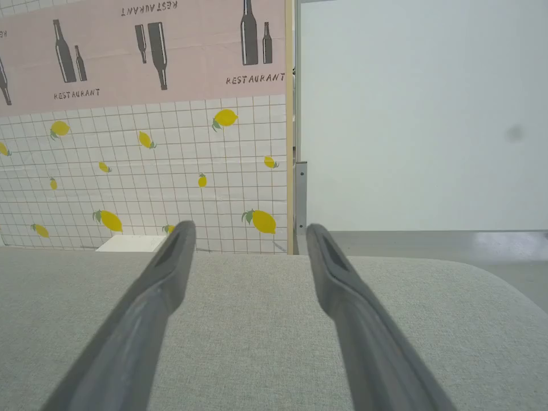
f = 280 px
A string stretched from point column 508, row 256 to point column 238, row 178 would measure 109 centimeters.
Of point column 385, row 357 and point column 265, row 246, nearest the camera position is point column 385, row 357.
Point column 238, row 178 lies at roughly 93 centimeters from the camera.
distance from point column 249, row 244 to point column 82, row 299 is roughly 68 centimeters
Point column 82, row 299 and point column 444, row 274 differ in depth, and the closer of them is point column 82, row 299.
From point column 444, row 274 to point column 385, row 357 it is 43 centimeters.
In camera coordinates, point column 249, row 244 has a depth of 102 centimeters.
